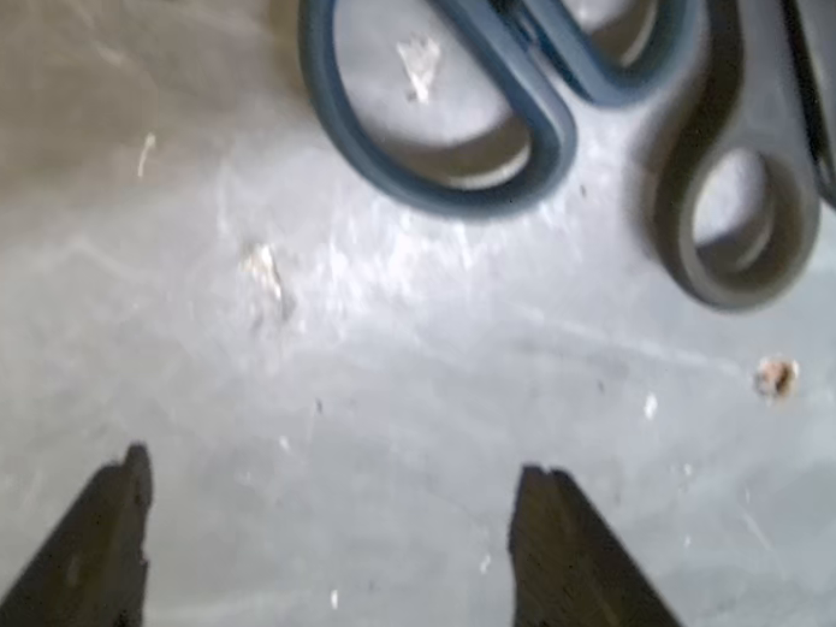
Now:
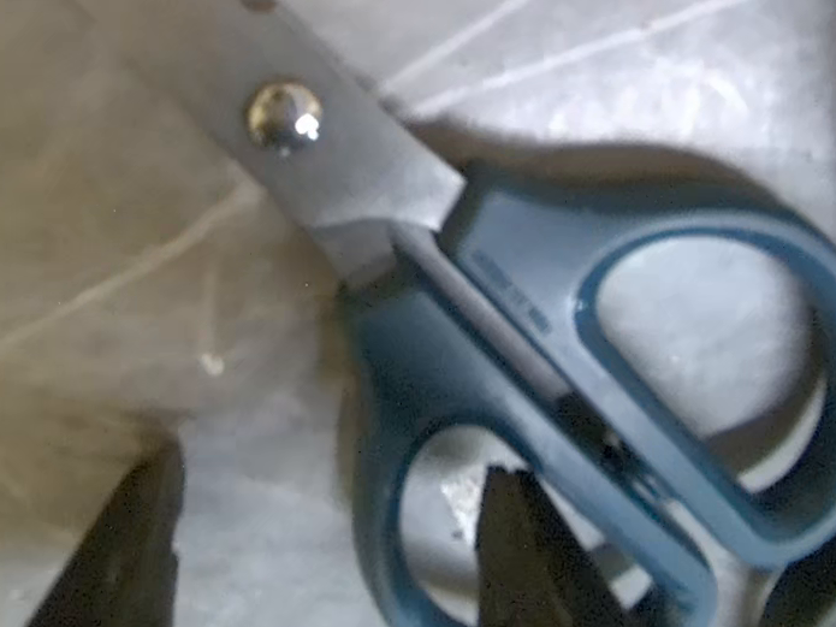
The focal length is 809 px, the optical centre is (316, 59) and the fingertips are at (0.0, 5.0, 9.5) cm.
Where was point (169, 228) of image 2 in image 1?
out of view
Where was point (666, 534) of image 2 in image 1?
[545, 77]
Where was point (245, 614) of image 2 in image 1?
[250, 153]
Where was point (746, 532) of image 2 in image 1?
[605, 83]
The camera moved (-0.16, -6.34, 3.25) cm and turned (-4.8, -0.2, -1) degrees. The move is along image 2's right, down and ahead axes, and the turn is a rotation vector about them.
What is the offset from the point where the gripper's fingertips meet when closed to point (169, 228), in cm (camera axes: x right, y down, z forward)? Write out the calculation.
Match in image 1: out of view, so can't triangulate
Estimated depth ~ 8.4 cm
Right of the camera ~ -1.5 cm
Down from the camera ~ 1.6 cm
Offset = (right, down, depth) - fingertips = (-1.5, 1.6, 8.4) - (0.0, 5.0, 9.5) = (-1.5, -3.4, -1.1) cm
If I closed now, would that point be between the fingertips? no
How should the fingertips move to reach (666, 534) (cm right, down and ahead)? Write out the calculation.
Match in image 1: (545, 77)
Lens distortion: small
With the camera's turn undone = (545, 77) rotated by (4.8, 0.2, 1) degrees = (549, 13)
Disparity in y = 13 - 534 = -521 px
Pixels from centre = 13 - 59 = -46 px
Depth = (focal length * move down - pixels from centre * move ahead) / disparity = (809 * (-6.34) - (-46) * 3.25) / (-521) = (-5129.06 - (-149.5)) / (-521) = -4979.56 / (-521) = 9.6 cm
Right of the camera ~ 4.2 cm
Down from the camera ~ 5.3 cm
Offset = (right, down, depth) - fingertips = (4.2, 5.3, 9.6) - (0.0, 5.0, 9.5) = (4.2, 0.3, 0.1) cm
If I closed now, would that point be between the fingertips? maybe
